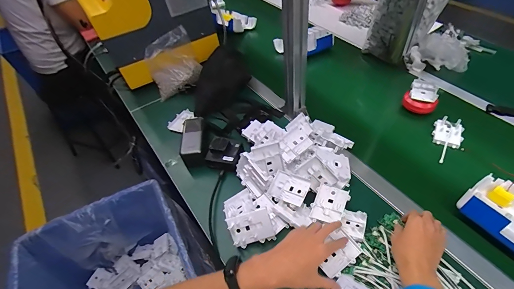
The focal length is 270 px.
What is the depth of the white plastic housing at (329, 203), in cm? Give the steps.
Endpoints: (334, 187), (323, 222)
Physical size ≈ 7.6 cm
Size in the image = √((334 - 323)² + (222 - 187)²) = 37 px
Depth = focal length × physical size / size in the image = 270 × 7.6 / 37 = 55.5 cm
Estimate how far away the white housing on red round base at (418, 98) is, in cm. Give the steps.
Endpoints: (403, 96), (438, 96)
Physical size ≈ 10.1 cm
Size in the image = 438 - 403 = 35 px
Depth = focal length × physical size / size in the image = 270 × 10.1 / 35 = 77.9 cm
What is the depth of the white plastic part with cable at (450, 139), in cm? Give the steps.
Endpoints: (443, 117), (443, 162)
Physical size ≈ 11.6 cm
Size in the image = 162 - 117 = 45 px
Depth = focal length × physical size / size in the image = 270 × 11.6 / 45 = 69.6 cm
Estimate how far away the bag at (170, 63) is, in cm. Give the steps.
Endpoints: (161, 36), (184, 89)
Physical size ≈ 18.3 cm
Size in the image = √((184 - 161)² + (89 - 36)²) = 58 px
Depth = focal length × physical size / size in the image = 270 × 18.3 / 58 = 85.2 cm
